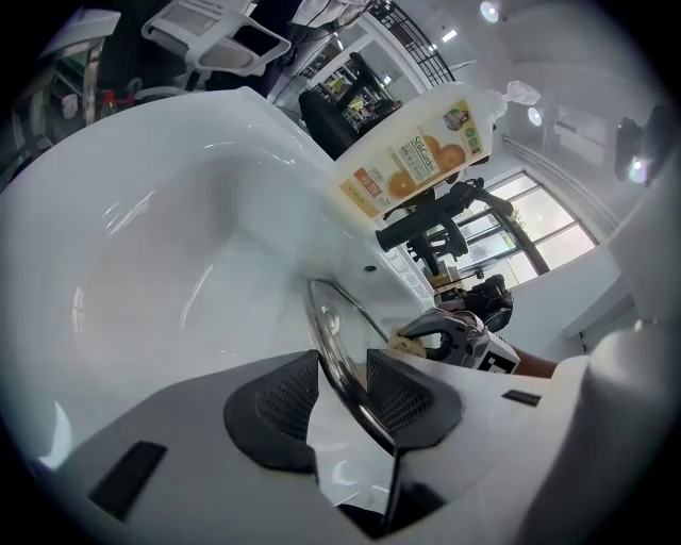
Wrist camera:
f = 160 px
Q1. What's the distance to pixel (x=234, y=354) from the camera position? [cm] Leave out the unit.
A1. 14.8

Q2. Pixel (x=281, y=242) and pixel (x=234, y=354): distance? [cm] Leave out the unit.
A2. 16.0

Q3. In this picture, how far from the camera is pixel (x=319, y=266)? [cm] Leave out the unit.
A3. 26.8

